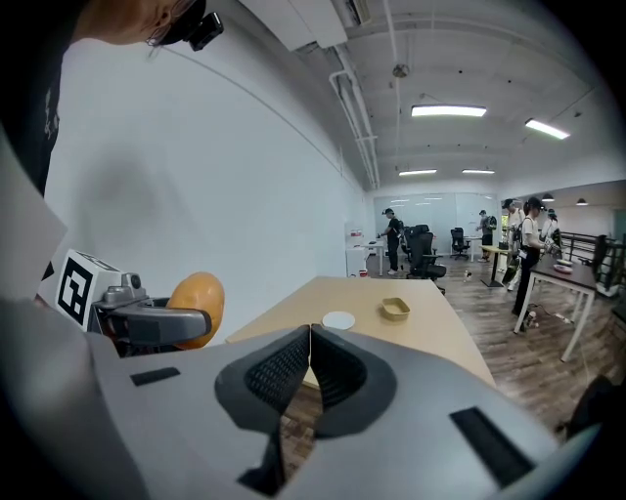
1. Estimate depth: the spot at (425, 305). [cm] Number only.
65.1
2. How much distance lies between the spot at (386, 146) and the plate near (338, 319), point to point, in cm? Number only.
482.6
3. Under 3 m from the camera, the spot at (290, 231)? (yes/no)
Yes
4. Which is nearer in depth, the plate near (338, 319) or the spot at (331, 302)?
plate near (338, 319)
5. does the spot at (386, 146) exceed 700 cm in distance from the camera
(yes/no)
No
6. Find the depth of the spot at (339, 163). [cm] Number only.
219.0
